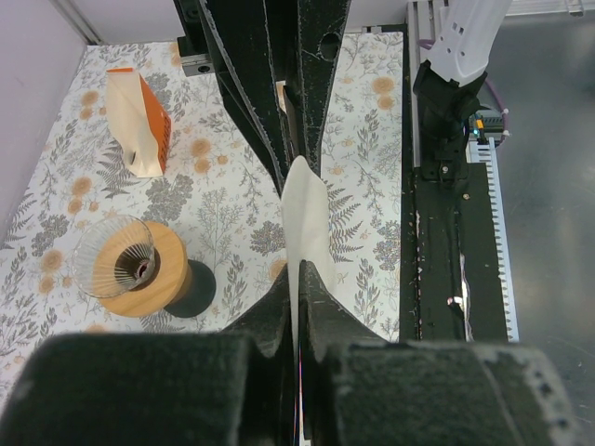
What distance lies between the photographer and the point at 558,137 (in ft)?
1.90

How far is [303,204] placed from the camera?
0.14 meters

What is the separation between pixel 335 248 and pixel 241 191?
19.2 centimetres

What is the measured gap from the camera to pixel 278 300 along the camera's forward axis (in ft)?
0.34

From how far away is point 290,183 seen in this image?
132 mm

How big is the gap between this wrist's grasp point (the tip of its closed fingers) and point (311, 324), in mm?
65

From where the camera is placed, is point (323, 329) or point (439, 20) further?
point (439, 20)

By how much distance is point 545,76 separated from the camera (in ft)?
2.05

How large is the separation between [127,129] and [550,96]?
0.72 metres

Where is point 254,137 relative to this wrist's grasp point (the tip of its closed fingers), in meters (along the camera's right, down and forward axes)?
(-0.022, -0.062, 0.031)

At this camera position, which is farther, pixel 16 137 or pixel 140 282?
pixel 16 137

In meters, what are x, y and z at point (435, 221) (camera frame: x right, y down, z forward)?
(0.203, -0.004, 0.557)

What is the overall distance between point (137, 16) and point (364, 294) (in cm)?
77.2

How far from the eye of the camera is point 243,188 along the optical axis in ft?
2.07

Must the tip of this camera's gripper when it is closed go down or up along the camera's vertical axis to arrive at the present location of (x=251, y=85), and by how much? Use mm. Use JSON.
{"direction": "up", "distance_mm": 71}

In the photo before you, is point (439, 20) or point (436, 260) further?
point (439, 20)

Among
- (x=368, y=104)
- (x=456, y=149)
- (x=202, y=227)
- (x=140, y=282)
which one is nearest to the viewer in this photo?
(x=140, y=282)

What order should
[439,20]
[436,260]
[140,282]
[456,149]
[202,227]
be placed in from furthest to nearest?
1. [439,20]
2. [202,227]
3. [456,149]
4. [436,260]
5. [140,282]

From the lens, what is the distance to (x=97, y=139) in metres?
0.72

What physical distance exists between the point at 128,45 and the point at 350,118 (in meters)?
0.55

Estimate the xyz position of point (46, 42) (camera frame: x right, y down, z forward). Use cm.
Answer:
(-53.3, -37.9, 75.1)

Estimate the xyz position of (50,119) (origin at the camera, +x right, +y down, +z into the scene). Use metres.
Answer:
(-0.527, -0.219, 0.753)

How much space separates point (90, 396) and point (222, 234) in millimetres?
584

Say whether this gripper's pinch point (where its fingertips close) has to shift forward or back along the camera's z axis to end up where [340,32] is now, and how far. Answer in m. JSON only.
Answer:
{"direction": "back", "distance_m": 0.018}

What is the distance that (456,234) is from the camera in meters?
0.54

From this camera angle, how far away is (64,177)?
69.7 cm

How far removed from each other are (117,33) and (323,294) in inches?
38.43
